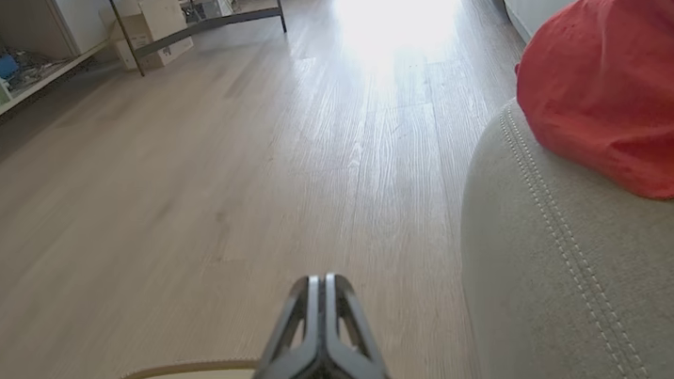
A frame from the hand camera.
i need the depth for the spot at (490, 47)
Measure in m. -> 1.593 meters
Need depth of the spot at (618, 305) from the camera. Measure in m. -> 0.247 meters
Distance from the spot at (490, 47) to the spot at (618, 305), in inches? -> 58.6 inches
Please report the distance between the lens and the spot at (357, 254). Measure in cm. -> 85.0 centimeters
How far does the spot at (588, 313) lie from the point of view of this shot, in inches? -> 10.2 inches
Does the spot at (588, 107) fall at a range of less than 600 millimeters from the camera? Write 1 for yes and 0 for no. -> 1
